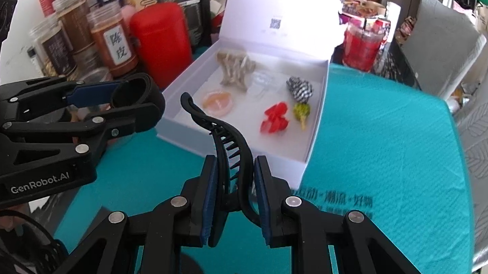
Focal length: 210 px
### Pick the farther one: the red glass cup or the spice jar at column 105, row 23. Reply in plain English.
Looks like the red glass cup.

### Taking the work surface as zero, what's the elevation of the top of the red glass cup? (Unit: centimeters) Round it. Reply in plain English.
Its top is 10 cm up.

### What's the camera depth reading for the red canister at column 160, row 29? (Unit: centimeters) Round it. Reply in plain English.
Looks like 31 cm.

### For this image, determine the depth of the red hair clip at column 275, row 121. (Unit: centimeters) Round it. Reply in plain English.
It's roughly 28 cm from the lens.

